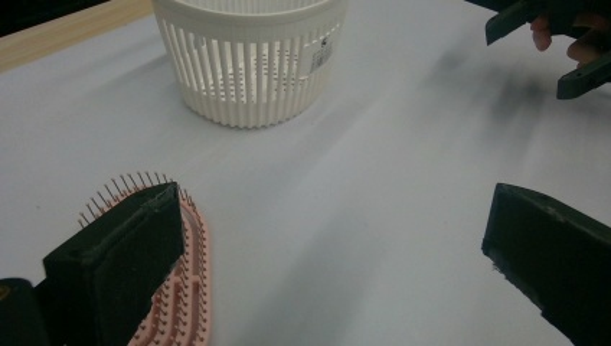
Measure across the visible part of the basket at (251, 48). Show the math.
True size ≈ 12.5 cm
Opposite edges: (172, 64), (330, 64)
Size in the image = 330 − 172 = 158 px
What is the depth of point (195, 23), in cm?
19.1
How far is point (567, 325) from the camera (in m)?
0.068
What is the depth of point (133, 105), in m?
0.271
